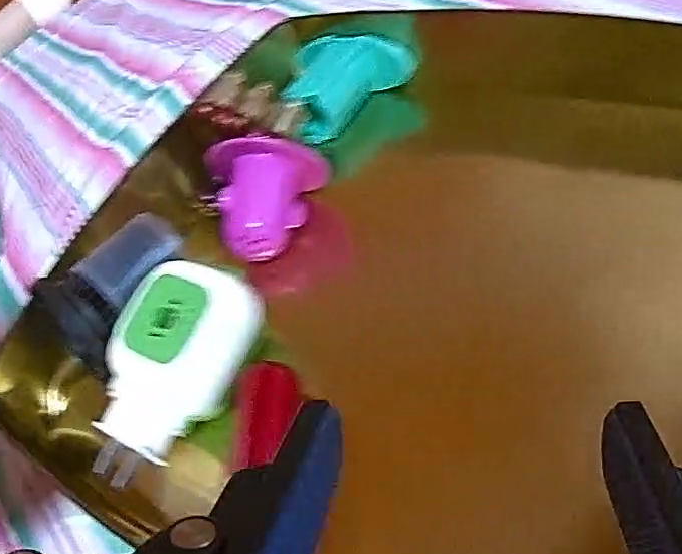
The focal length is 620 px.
So how far is the tray near (x=524, y=304) from the red cylinder near (x=262, y=423)? (Unit: cm)
Answer:
Around 11.0 cm.
Estimate depth: the red cylinder near (x=262, y=423). (Unit: cm)
Answer:
Around 21.0 cm.
What depth does the camera see point (x=1, y=88) at? (Unit: cm)
Answer:
Around 61.7 cm.
